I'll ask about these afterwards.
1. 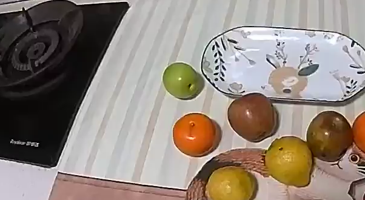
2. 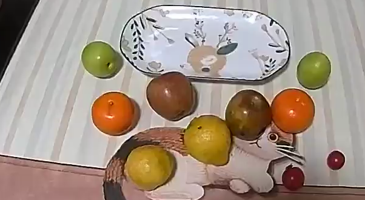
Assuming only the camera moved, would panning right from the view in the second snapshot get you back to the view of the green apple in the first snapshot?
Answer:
No
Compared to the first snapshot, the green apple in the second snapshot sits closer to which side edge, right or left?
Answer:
Left
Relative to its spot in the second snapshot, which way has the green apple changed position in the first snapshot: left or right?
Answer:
Right
